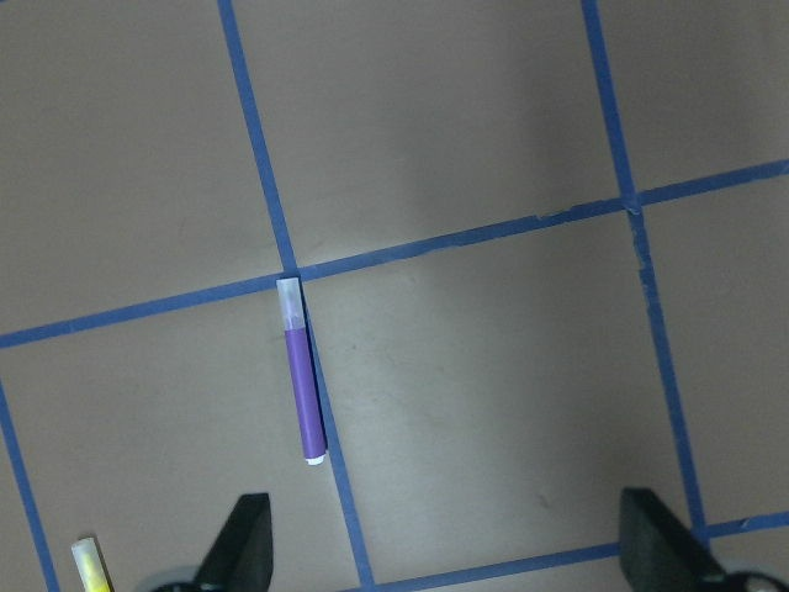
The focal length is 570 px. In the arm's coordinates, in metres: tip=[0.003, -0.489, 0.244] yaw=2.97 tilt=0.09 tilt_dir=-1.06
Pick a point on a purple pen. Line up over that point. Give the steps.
Purple pen: at (313, 443)
Spot straight below the gripper: (437, 362)
Offset right in the image: about -0.089 m
Offset up in the image: about -0.055 m
Image right, in the arm's axes = (cos(yaw), sin(yaw)) = (cos(2.97), sin(2.97)) = (-0.985, 0.171)
Image up, in the arm's axes = (-sin(yaw), cos(yaw)) = (-0.171, -0.985)
Move = offset right * image right + offset up * image up = -0.089 * (-0.985, 0.171) + (-0.055) * (-0.171, -0.985) = (0.097, 0.039) m
New position = tip + move = (0.003, -0.489) + (0.097, 0.039) = (0.100, -0.450) m
Distance to move = sqrt(0.097^2 + 0.039^2) = 0.105 m
Lined up already (within 0.02 m)? 0.105 >= 0.02, so no
